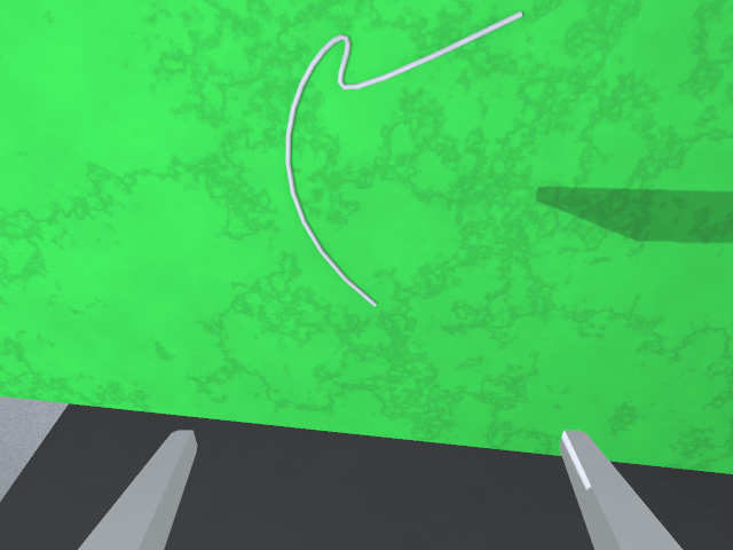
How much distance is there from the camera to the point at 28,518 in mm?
467

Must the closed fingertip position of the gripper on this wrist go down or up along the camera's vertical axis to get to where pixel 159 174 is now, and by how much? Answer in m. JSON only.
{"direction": "up", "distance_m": 0.103}

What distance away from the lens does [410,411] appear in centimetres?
42.6

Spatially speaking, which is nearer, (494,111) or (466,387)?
(494,111)

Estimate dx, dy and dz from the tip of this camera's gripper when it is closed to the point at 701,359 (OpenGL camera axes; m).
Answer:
(0.257, -0.026, -0.265)

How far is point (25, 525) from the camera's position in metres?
0.462

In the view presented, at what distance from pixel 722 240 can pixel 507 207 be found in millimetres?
146

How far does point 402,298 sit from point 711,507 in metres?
0.496

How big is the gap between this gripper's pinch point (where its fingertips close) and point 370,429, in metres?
0.332

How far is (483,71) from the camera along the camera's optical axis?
27.7 cm

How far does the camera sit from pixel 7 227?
33.9 centimetres

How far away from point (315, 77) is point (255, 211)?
0.095m

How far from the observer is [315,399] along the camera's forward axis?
0.421m

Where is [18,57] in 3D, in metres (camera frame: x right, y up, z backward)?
(-0.196, 0.122, -0.280)

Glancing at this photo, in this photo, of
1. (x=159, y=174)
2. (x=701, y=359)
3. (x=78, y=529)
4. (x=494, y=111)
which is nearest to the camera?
(x=494, y=111)

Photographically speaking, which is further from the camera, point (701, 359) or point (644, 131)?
point (701, 359)

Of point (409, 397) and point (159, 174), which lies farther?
point (409, 397)

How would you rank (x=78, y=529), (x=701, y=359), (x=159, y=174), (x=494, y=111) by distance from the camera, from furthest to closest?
1. (x=78, y=529)
2. (x=701, y=359)
3. (x=159, y=174)
4. (x=494, y=111)

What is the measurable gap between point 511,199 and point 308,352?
19.1 centimetres

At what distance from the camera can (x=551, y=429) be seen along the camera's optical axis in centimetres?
43.3

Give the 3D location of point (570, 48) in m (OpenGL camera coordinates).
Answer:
(0.111, 0.123, -0.270)

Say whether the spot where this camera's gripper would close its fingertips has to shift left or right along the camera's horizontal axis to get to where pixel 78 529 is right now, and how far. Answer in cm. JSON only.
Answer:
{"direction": "left", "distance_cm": 27.1}

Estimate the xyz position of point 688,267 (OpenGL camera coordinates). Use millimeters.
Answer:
(221, 5, -342)

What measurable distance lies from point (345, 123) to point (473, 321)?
0.173 meters

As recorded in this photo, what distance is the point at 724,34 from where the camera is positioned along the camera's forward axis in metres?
0.264

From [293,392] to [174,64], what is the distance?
0.261 meters

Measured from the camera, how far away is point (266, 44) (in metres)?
0.273
